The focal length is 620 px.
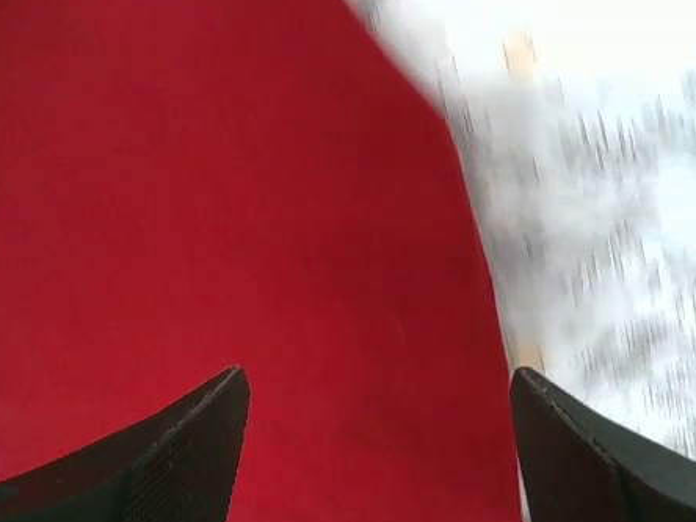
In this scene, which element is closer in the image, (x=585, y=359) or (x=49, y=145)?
(x=585, y=359)

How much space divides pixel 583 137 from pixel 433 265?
0.062m

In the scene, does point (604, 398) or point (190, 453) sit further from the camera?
point (604, 398)

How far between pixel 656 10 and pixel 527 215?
6.7 cm

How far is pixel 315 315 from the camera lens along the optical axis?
22.7 centimetres

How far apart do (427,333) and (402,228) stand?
0.125 ft

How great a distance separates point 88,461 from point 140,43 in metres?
0.173

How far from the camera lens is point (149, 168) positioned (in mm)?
236

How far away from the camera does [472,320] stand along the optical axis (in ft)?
0.684

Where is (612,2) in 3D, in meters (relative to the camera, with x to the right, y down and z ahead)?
(0.074, -0.073, 0.173)

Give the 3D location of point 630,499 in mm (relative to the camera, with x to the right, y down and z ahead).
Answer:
(36, 30, 74)

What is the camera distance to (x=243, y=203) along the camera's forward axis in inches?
8.89

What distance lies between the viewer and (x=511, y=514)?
0.220 m

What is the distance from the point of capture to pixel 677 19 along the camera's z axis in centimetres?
16.8

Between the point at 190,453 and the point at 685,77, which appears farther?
the point at 685,77

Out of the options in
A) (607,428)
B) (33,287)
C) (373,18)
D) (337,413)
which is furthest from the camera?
(33,287)

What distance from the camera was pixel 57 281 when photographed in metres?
0.263

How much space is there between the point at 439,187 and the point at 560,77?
49mm

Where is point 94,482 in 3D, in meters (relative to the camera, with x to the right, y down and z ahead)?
(-0.033, 0.029, 0.080)

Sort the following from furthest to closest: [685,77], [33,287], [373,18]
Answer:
[33,287] > [373,18] > [685,77]

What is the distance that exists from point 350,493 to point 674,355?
0.432 feet

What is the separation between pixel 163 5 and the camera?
216mm

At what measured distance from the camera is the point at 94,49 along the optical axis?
230mm
